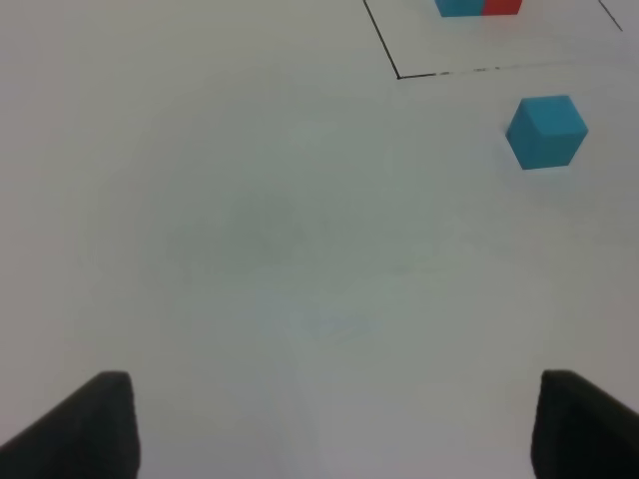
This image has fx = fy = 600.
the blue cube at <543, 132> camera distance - 443 mm
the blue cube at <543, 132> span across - 59 mm
